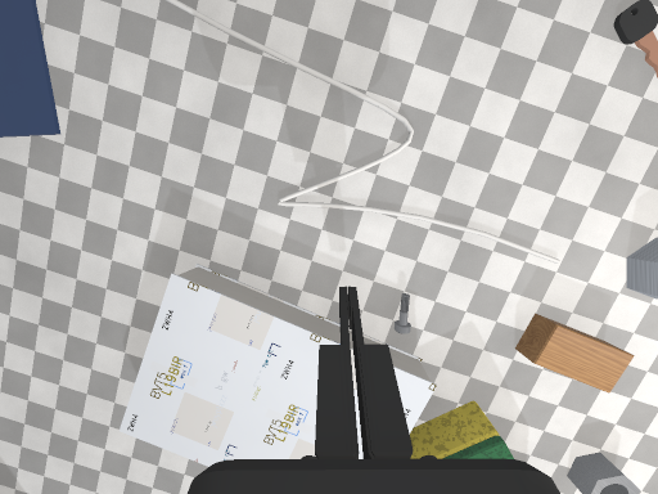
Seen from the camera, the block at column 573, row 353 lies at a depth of 16 centimeters.
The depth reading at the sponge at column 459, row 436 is 17 centimeters.
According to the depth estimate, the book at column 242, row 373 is 16 centimeters from the camera.
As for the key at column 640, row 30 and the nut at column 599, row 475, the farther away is the nut.
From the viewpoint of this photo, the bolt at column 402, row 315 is 17 centimeters away.
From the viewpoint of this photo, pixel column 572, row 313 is 18 centimeters away.
